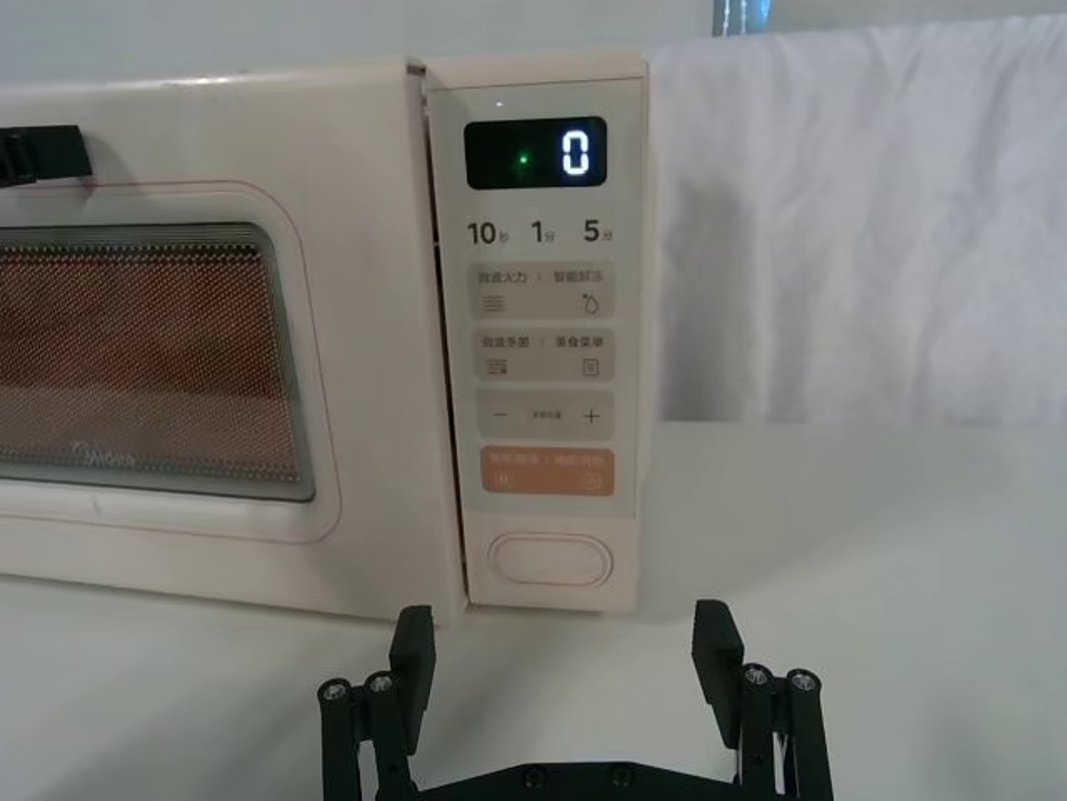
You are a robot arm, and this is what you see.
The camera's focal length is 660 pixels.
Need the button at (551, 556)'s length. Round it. ~2 inches.
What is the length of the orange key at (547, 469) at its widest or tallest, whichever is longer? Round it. ~2 inches.
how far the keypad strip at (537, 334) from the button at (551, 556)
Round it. ~4 inches.
